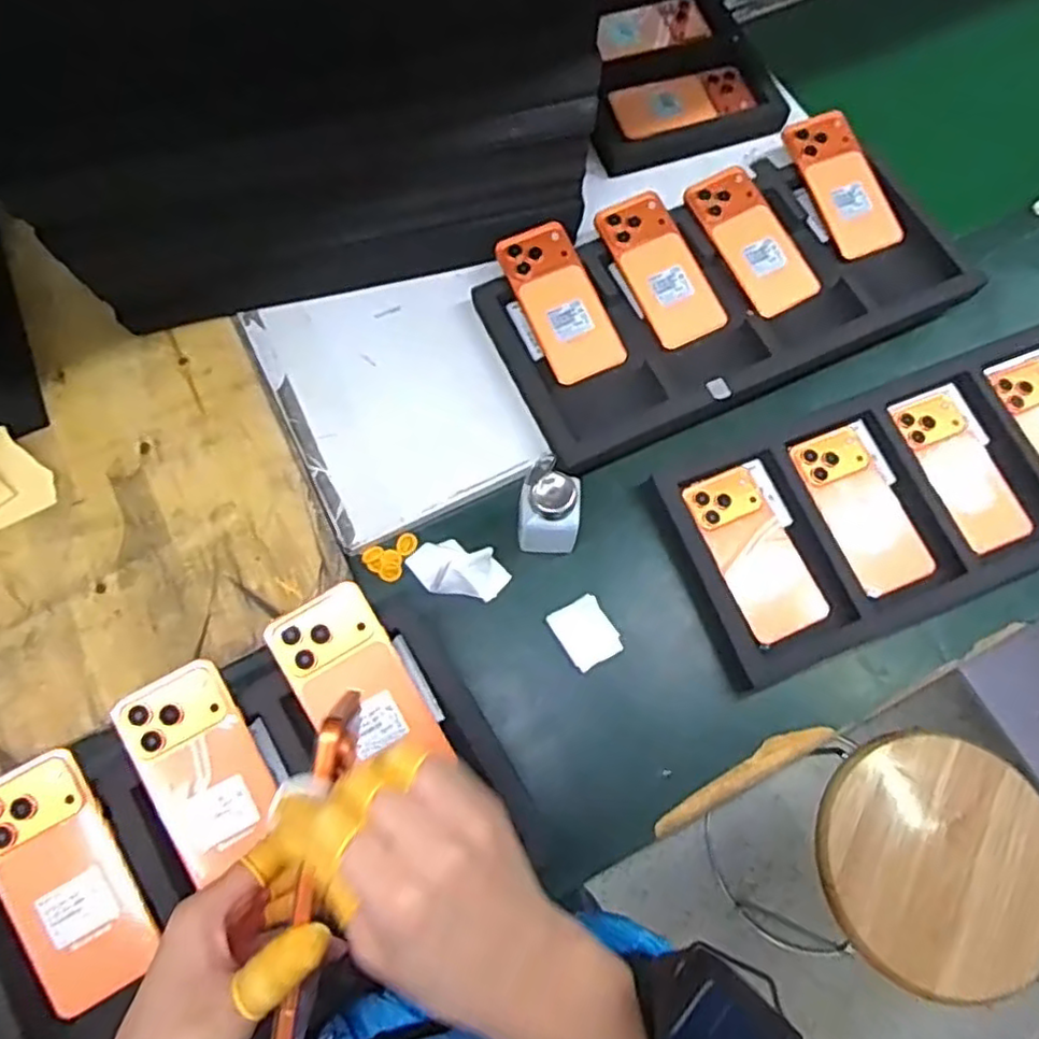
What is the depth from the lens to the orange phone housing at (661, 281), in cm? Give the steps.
Edges: (620, 202), (698, 340)
True size across the line of sight ≈ 16.6 cm
Apparent size = √((698 − 620)² + (340 − 202)²) = 159 px
Focal length ≈ 720 px
Depth = focal length × true size ÷ apparent size = 720 × 16.6 ÷ 159 = 75.2 cm
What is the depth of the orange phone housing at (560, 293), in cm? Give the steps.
Edges: (522, 233), (595, 376)
True size across the line of sight ≈ 16.6 cm
Apparent size = √((595 − 522)² + (376 − 233)²) = 161 px
Depth = focal length × true size ÷ apparent size = 720 × 16.6 ÷ 161 = 74.2 cm
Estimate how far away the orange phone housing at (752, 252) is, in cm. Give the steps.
Edges: (710, 177), (794, 307)
True size across the line of sight ≈ 16.7 cm
Apparent size = √((794 − 710)² + (307 − 177)²) = 155 px
Depth = focal length × true size ÷ apparent size = 720 × 16.7 ÷ 155 = 77.6 cm
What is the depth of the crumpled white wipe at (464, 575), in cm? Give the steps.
Edges: (405, 559), (511, 579)
True size across the line of sight ≈ 10.4 cm
Apparent size = √((511 − 405)² + (579 − 559)²) = 108 px
Depth = focal length × true size ÷ apparent size = 720 × 10.4 ÷ 108 = 69.3 cm
